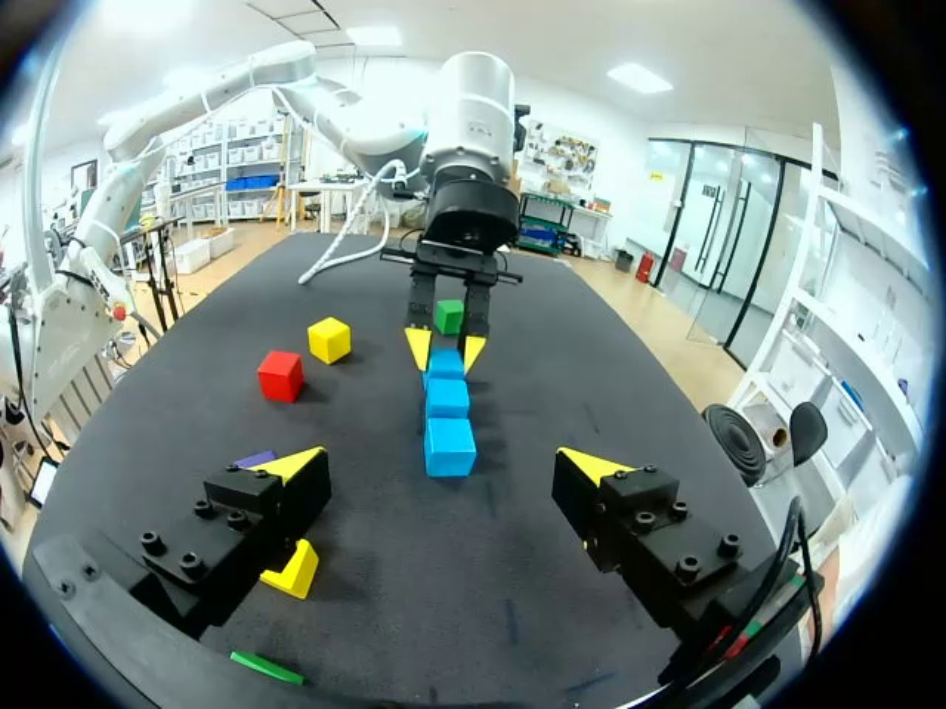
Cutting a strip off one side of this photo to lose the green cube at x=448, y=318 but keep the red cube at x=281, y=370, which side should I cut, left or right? Right
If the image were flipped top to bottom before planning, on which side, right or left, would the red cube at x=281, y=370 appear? Left
